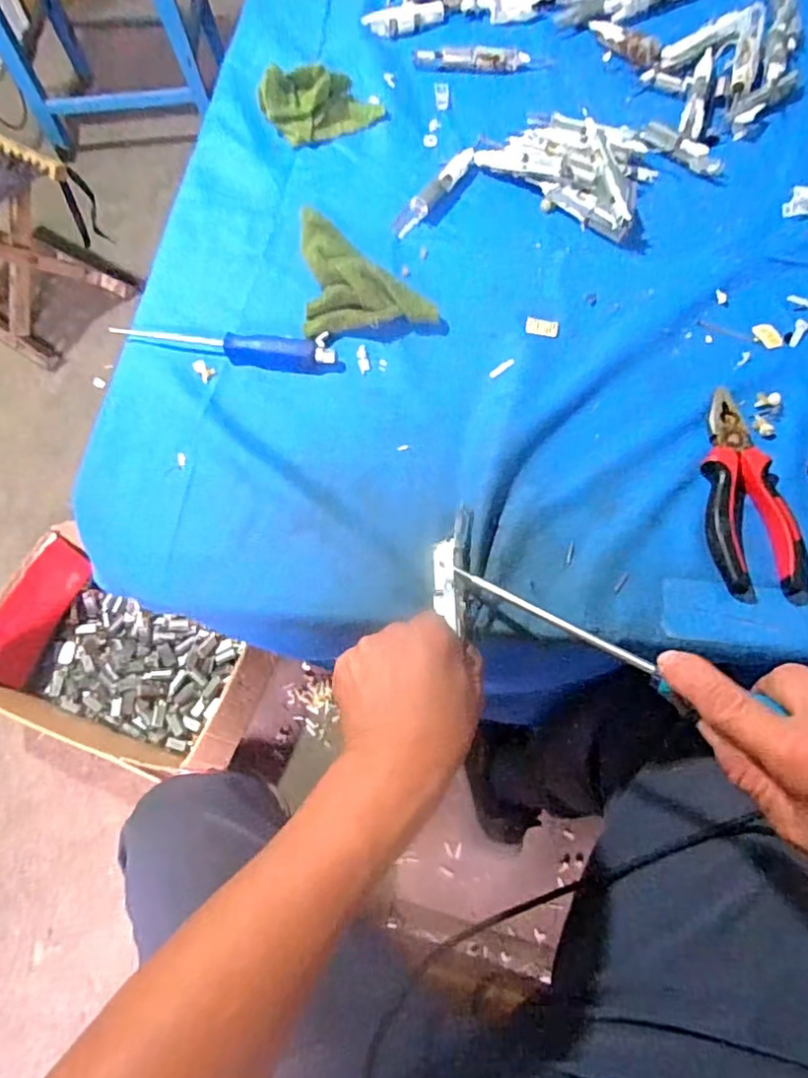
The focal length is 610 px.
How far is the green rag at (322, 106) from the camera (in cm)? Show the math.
Opposite edges: (260, 109), (383, 107)
Physical size across the view: about 12.2 cm
Apparent size = sqrt((383 - 260)^2 + (109 - 107)^2) = 123 px
Distance from the camera = focal length * physical size / apparent size = 610 * 12.2 / 123 = 60.5 cm
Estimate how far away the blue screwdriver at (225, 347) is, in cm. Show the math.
Opposite edges: (110, 332), (336, 353)
Physical size across the view: about 18.4 cm
Apparent size = sqrt((336 - 110)^2 + (353 - 332)^2) = 227 px
Distance from the camera = focal length * physical size / apparent size = 610 * 18.4 / 227 = 49.4 cm
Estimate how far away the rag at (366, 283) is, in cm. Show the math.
Opposite edges: (304, 320), (441, 319)
Physical size across the view: about 11.6 cm
Apparent size = sqrt((441 - 304)^2 + (320 - 319)^2) = 137 px
Distance from the camera = focal length * physical size / apparent size = 610 * 11.6 / 137 = 51.6 cm
